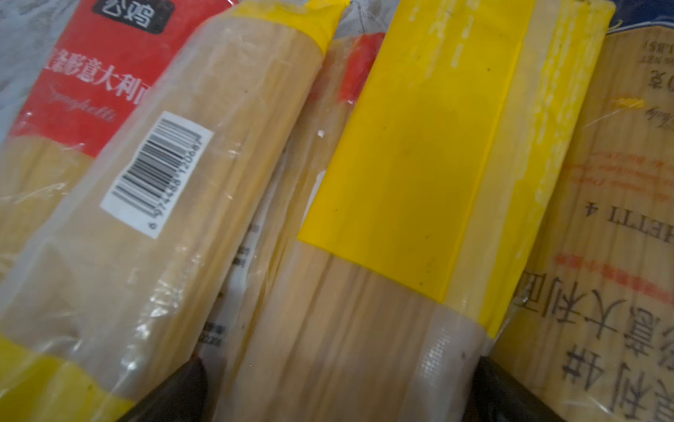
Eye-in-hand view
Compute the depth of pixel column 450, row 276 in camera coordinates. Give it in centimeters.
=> Its depth is about 7.5 cm.
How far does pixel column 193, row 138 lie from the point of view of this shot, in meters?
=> I'd say 0.095 m.
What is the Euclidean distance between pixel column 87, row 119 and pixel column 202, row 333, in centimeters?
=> The distance is about 11.1 cm.
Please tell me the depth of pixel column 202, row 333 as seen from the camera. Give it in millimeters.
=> That's 91 mm.
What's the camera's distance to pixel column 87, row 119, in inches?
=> It's about 5.0 in away.
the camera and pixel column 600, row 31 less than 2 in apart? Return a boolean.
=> False
